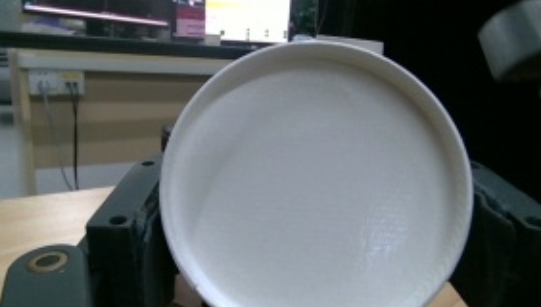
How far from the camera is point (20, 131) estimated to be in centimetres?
144.8

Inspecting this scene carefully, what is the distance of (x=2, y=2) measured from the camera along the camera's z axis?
3653 millimetres

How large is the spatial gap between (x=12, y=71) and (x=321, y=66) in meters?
1.679

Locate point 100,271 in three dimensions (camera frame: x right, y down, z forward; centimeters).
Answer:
(-3.1, 2.1, 7.3)

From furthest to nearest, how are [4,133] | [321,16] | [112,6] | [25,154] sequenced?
[4,133] → [112,6] → [321,16] → [25,154]

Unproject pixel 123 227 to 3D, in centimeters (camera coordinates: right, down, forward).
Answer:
(-2.5, 1.3, 7.1)

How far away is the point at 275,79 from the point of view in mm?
89

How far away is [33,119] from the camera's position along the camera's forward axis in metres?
1.396

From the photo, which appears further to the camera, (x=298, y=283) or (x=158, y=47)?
(x=158, y=47)

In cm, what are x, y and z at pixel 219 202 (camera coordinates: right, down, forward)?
(-1.0, 1.0, 8.5)

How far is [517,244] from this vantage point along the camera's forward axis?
7.4 centimetres

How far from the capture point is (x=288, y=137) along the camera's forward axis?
0.288ft

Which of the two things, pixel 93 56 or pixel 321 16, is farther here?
pixel 321 16

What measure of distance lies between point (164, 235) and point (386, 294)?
0.152 ft

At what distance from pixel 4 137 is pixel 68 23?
161.6 centimetres

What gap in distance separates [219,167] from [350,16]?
60.47 inches

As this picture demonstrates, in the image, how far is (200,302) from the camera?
291mm

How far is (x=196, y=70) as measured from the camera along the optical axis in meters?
1.670

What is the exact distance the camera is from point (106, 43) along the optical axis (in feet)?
3.616

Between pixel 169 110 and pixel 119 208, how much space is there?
1.659 m

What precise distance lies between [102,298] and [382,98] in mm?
68

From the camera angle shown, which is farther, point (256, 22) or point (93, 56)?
point (256, 22)

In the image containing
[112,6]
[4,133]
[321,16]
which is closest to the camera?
[321,16]
